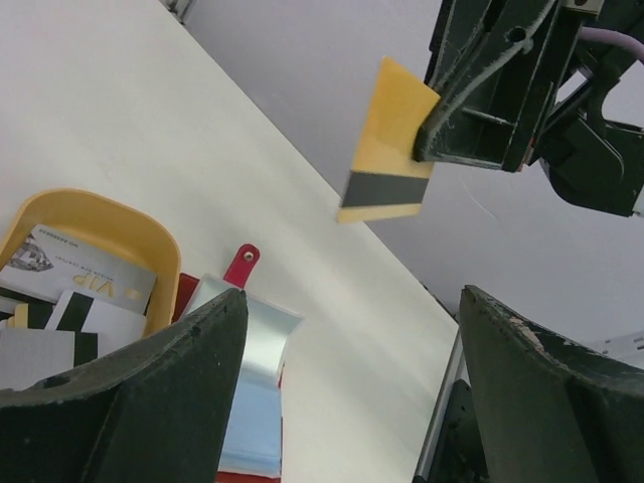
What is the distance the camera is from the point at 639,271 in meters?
0.601

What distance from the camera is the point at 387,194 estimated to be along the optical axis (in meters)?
0.168

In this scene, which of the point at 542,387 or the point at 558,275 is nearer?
the point at 542,387

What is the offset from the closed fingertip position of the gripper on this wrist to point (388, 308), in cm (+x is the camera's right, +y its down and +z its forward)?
(7.7, 6.8, 41.1)

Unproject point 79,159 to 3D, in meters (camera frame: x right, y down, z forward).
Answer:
(-0.206, -0.070, 0.389)

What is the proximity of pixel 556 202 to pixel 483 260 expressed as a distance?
0.144 meters

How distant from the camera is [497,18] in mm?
204

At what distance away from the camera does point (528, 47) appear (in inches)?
8.09

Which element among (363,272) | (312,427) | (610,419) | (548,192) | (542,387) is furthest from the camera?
(548,192)

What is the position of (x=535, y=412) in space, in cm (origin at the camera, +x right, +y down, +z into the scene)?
(4.2, 3.4, 8.2)

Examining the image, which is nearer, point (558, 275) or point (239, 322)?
point (239, 322)

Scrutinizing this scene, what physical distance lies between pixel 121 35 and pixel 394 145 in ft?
1.786

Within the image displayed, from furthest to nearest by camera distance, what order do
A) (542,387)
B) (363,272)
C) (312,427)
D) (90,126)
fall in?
(363,272) → (90,126) → (312,427) → (542,387)

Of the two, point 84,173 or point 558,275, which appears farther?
point 558,275

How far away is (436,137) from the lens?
173mm

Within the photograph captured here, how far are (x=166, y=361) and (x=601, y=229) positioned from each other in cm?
68.4

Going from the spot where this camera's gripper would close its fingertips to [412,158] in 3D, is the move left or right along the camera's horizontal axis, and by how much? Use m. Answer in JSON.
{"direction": "right", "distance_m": 0.027}

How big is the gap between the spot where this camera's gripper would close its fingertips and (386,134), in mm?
57

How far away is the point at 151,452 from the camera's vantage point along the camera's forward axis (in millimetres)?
82

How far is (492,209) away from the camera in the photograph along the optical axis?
2.182 feet

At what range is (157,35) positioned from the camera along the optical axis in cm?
63.4

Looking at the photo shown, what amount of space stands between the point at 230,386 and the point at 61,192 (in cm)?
23.9

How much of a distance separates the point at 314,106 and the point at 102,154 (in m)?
0.404

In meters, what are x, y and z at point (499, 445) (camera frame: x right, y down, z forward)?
(0.044, 0.050, 0.103)

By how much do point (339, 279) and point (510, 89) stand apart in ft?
1.127

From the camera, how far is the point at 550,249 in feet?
2.120

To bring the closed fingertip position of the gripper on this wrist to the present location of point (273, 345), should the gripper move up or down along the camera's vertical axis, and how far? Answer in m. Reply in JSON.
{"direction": "down", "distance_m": 0.066}
